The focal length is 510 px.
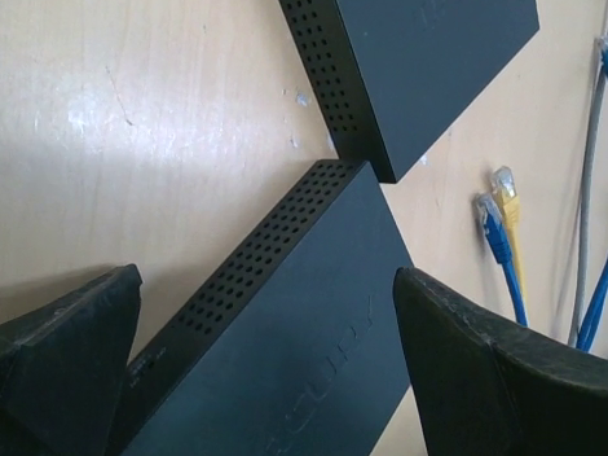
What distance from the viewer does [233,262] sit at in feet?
0.556

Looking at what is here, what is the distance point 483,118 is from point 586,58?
181 millimetres

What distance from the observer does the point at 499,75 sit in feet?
0.998

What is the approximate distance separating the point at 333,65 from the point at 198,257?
8.3 cm

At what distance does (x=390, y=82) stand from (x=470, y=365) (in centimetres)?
12.3

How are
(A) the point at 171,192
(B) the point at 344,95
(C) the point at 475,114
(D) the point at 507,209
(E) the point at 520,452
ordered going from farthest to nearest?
1. (D) the point at 507,209
2. (C) the point at 475,114
3. (B) the point at 344,95
4. (A) the point at 171,192
5. (E) the point at 520,452

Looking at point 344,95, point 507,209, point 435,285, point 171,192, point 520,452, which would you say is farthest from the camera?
point 507,209

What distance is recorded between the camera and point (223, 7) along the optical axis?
0.531 ft

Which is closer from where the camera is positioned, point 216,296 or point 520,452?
point 520,452

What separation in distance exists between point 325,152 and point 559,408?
15.1 cm

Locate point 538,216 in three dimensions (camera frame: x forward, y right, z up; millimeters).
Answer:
(368, 169, 8)

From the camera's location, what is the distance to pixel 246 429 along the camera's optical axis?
0.506 ft

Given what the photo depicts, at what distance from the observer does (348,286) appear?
183mm

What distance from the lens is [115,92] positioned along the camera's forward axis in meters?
0.139

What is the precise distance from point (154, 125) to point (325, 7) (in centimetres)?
7.0

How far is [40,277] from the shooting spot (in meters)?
0.130

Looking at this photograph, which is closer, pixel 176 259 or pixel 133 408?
pixel 133 408

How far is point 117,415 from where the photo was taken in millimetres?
136

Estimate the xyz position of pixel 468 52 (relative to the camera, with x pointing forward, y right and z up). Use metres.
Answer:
(0.226, 0.073, 0.078)

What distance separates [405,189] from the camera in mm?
245

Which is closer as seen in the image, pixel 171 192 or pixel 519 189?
pixel 171 192

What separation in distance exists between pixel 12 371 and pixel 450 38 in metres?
0.201

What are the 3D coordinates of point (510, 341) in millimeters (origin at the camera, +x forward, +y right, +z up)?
(89, 36, -20)
